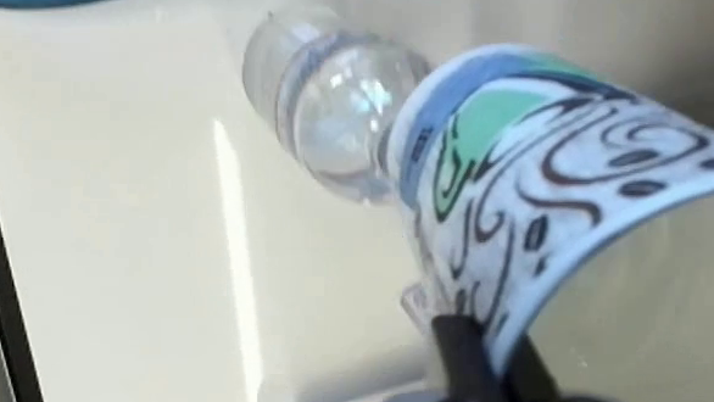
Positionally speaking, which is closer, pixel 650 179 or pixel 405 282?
pixel 650 179

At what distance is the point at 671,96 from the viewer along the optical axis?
0.554 meters

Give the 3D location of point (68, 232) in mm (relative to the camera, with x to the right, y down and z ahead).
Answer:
(-156, 17, 475)

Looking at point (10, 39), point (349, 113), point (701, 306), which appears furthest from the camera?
point (10, 39)

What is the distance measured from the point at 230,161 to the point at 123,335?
0.118 meters

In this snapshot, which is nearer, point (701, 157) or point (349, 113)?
point (701, 157)

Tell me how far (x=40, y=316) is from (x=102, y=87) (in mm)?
132

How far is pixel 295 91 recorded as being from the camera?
16.71 inches

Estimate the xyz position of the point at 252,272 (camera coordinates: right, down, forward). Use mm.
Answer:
(-60, 41, 512)

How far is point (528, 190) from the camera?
0.164 m

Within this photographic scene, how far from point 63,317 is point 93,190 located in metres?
0.076

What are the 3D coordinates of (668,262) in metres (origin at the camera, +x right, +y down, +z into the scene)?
(0.074, 0.015, 0.217)

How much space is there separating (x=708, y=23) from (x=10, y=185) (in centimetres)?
40.5

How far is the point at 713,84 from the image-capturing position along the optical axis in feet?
1.835

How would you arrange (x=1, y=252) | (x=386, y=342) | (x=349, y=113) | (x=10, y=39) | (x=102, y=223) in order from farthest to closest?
(x=386, y=342) → (x=1, y=252) → (x=102, y=223) → (x=10, y=39) → (x=349, y=113)

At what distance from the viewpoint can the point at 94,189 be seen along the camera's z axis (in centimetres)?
47.2

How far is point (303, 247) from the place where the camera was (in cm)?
51.6

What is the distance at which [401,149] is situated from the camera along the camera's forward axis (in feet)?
0.772

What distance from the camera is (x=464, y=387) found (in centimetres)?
13.6

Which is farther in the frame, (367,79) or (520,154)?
(367,79)

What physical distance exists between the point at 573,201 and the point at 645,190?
0.012 meters

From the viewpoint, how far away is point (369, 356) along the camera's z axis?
1.807ft

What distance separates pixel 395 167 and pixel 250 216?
271mm
